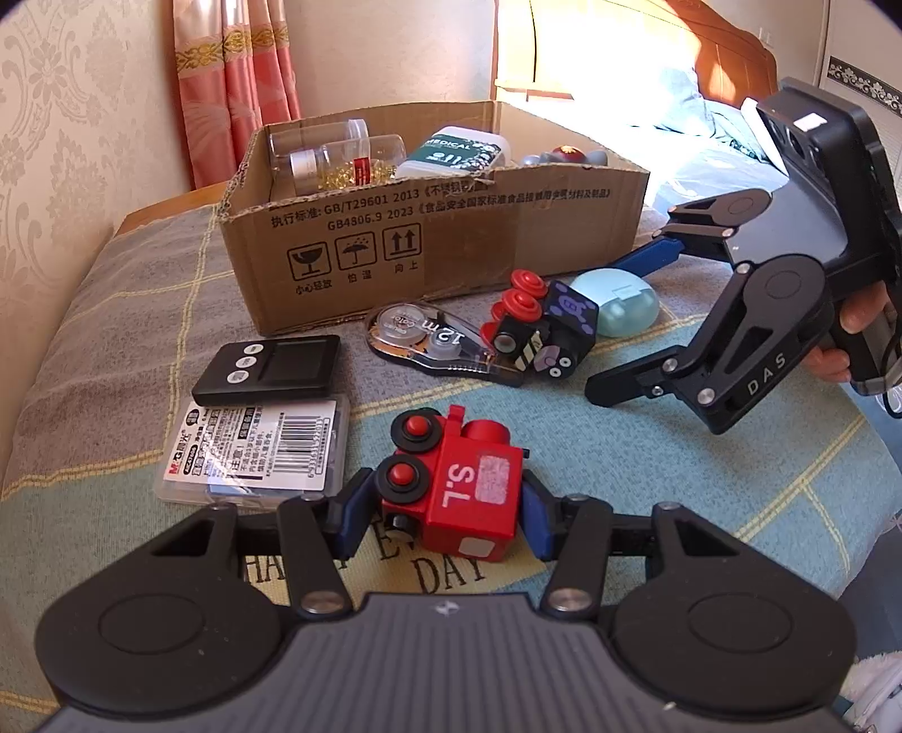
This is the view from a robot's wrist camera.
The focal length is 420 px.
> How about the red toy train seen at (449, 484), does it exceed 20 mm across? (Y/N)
Y
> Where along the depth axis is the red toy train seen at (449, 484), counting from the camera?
13.1 cm
